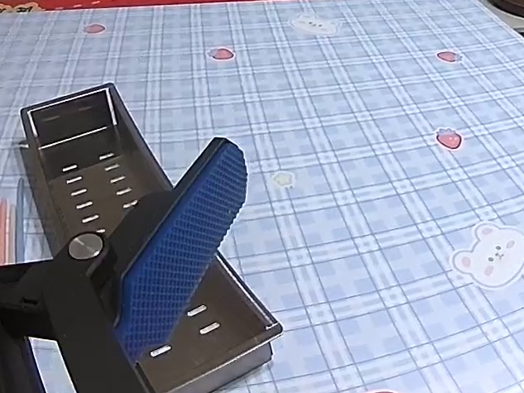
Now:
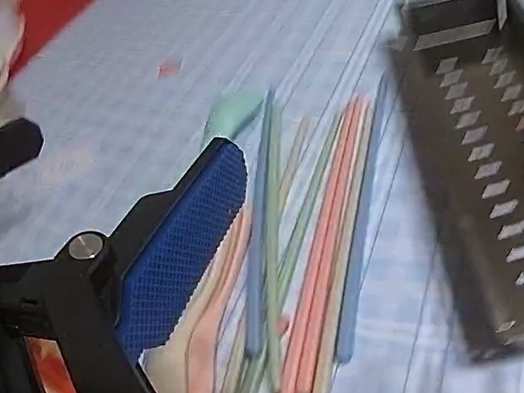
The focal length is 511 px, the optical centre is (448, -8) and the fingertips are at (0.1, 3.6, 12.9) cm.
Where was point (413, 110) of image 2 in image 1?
[44, 214]
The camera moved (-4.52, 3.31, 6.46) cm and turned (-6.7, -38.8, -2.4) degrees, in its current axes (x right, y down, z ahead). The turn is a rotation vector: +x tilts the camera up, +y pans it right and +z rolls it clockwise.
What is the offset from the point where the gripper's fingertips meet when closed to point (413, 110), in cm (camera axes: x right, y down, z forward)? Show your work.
Same point in image 1: (44, 214)
Lens distortion: too large to triangulate
Depth ≈ 35.6 cm
Right of the camera ≈ -2.5 cm
Down from the camera ≈ 8.4 cm
From the fingertips = (right, down, depth) − fingertips = (-2.5, 8.4, 35.6) − (0.1, 3.6, 12.9) = (-2.6, 4.8, 22.7) cm
Between the fingers? no
